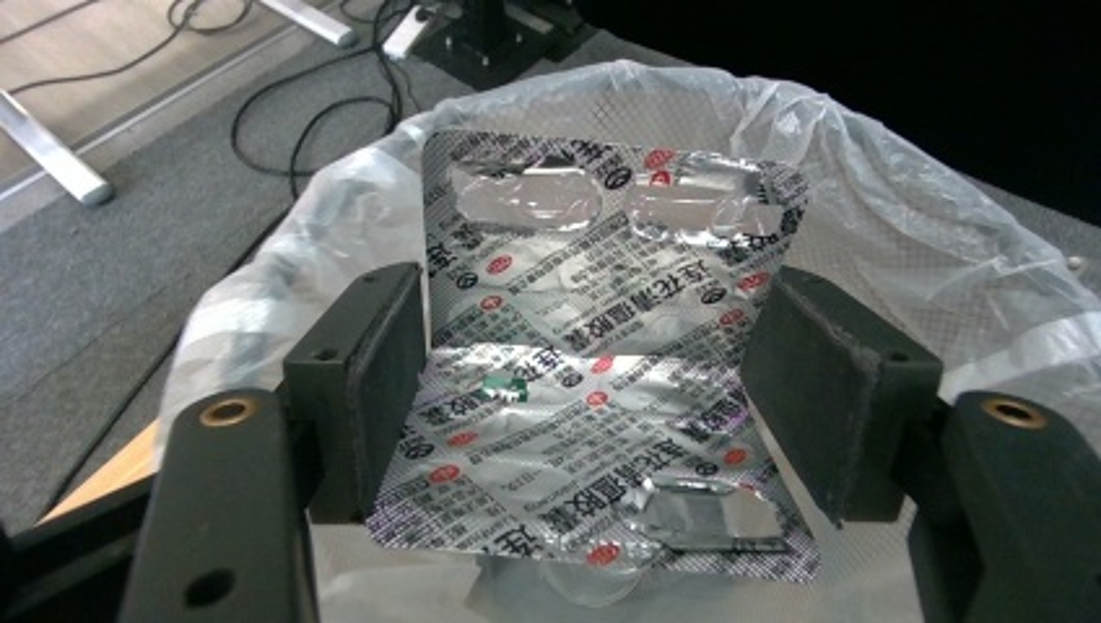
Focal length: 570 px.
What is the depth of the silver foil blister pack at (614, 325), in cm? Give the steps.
Real size: about 7.2 cm
Endpoints: (591, 563), (632, 147)
Size in pixels = sqrt((632 - 591)^2 + (563 - 147)^2) = 418 px
Depth = focal length * real size / size in pixels = 570 * 7.2 / 418 = 9.8 cm
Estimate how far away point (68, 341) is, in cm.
112.2
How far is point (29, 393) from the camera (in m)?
1.066
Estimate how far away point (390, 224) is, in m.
0.176
